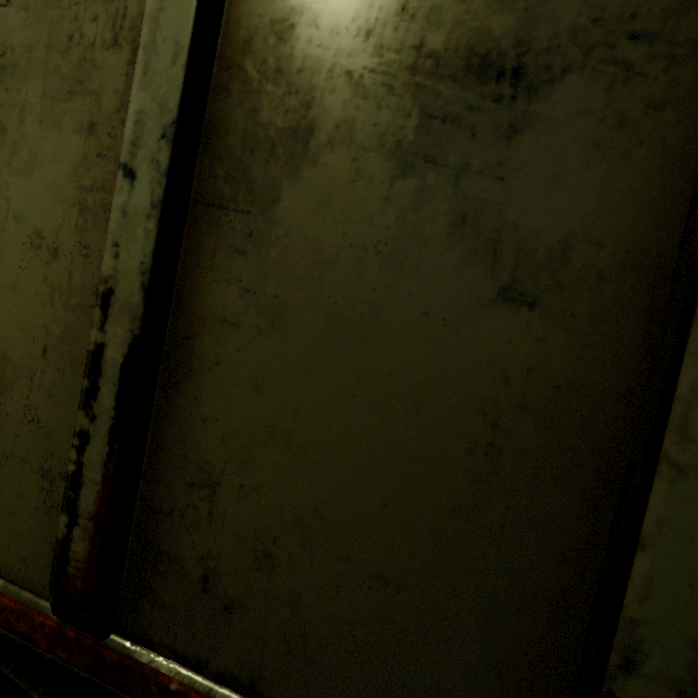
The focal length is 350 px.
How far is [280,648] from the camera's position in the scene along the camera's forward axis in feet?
2.60

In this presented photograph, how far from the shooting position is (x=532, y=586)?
67 cm

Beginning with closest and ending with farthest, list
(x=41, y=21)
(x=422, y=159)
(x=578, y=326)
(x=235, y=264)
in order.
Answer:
(x=578, y=326) < (x=422, y=159) < (x=235, y=264) < (x=41, y=21)

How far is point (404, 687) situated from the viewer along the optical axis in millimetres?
729

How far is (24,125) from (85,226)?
0.37 metres

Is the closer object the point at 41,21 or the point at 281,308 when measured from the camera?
the point at 281,308

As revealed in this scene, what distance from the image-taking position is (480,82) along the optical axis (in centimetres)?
70

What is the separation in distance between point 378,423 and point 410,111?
0.66 metres

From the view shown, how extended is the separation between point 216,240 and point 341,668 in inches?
39.5

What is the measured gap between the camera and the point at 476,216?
2.29ft

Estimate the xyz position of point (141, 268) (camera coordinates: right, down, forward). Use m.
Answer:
(-0.47, -0.18, 0.79)

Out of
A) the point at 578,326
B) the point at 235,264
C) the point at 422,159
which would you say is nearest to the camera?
the point at 578,326

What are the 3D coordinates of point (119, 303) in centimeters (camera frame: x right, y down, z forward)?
(-53, -10, 80)

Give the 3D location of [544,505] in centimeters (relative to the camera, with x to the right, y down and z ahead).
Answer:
(37, 30, 67)

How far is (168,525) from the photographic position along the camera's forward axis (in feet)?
2.83

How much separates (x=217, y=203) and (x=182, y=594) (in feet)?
3.13

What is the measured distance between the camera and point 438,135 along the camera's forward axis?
0.71 m

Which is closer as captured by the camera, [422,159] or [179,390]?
[422,159]

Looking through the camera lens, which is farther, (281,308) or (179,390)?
(179,390)

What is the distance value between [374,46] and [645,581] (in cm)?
112

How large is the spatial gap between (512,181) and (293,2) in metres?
0.64

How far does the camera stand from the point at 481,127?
70cm

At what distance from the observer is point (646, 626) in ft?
1.84
